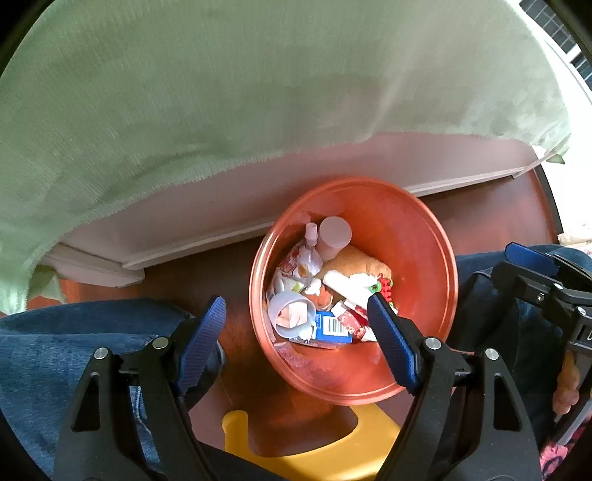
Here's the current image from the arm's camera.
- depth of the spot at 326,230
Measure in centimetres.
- Estimated at 30.0 centimetres.
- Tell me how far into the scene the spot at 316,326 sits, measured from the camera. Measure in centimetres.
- Depth: 30.6 centimetres.
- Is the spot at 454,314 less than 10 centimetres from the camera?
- no
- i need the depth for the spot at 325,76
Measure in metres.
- 0.091 metres, roughly.
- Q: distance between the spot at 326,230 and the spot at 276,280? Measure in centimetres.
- My estimate is 10.2 centimetres.
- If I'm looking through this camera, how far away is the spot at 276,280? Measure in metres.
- The camera is 0.326 metres from the spot at 276,280.
